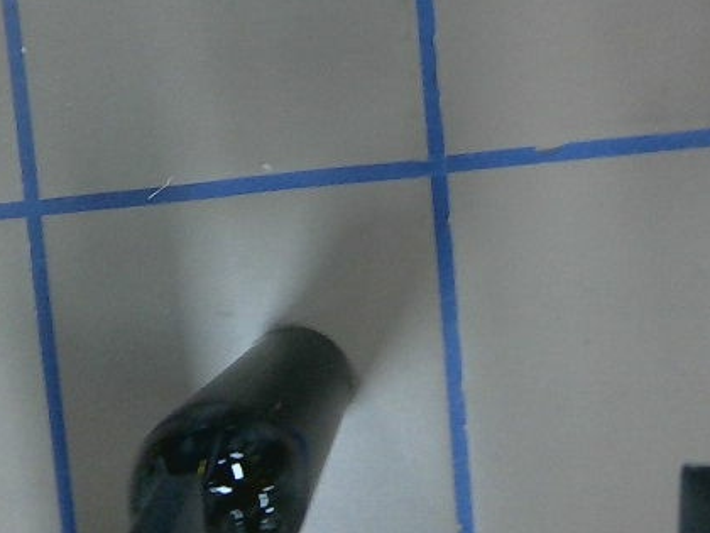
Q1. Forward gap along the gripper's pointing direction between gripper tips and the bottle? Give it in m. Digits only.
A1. 0.151

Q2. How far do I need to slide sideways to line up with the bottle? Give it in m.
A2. left by 0.061

